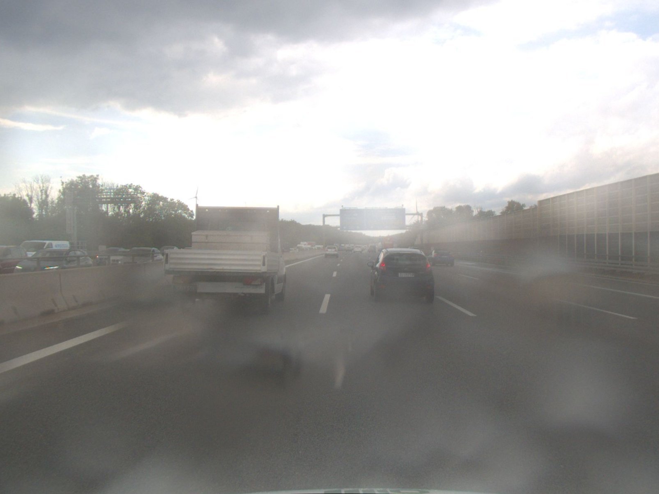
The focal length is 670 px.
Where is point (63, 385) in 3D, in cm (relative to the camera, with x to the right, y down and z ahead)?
(-289, 143, 729)

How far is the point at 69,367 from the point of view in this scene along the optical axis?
8.29 metres

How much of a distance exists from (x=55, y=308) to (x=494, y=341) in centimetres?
859

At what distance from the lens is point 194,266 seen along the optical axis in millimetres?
11778

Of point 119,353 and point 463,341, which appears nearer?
point 119,353

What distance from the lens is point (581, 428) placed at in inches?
225

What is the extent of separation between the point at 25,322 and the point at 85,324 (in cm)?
106

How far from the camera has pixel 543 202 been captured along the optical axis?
189ft

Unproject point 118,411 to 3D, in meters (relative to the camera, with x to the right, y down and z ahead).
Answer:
(-1.94, 1.44, 6.13)

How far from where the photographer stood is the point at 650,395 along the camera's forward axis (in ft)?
23.0

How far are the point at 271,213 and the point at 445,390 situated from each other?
8.10 metres

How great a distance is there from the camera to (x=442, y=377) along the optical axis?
7.93 metres

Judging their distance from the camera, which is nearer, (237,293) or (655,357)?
(655,357)

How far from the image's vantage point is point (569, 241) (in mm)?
50942

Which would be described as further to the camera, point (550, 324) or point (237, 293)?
point (550, 324)

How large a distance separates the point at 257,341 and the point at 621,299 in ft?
47.1

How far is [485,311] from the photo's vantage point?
16.3m

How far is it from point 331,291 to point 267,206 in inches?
339

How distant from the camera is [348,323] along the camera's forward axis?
1330 cm

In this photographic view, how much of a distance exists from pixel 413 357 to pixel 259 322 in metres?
4.28

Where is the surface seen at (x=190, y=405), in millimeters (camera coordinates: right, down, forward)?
(-1336, 1449, 6408)

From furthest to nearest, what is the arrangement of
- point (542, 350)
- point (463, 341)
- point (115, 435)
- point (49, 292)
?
point (49, 292), point (463, 341), point (542, 350), point (115, 435)

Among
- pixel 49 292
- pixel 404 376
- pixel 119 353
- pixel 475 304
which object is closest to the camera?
pixel 404 376
